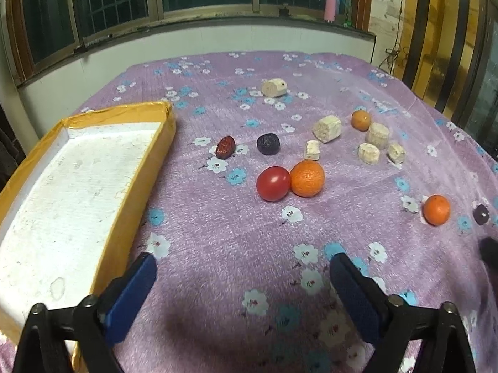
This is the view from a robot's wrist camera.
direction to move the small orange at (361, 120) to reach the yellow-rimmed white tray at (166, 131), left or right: left
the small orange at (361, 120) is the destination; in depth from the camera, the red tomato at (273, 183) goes farther
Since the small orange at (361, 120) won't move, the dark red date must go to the right in the image to meet it.
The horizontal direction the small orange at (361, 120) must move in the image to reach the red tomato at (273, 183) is left.
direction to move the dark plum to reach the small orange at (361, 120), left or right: right
